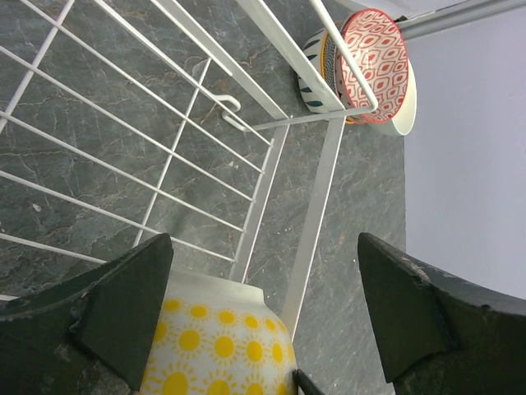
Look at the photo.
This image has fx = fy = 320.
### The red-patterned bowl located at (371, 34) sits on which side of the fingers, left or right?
right

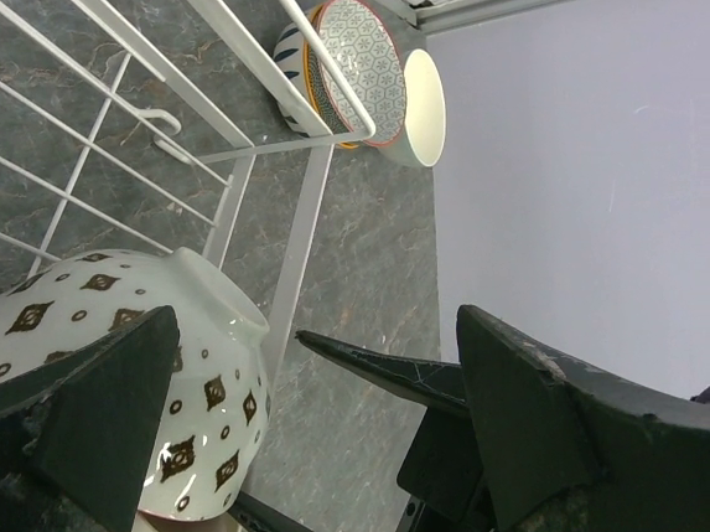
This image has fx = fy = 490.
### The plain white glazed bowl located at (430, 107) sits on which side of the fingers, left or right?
right

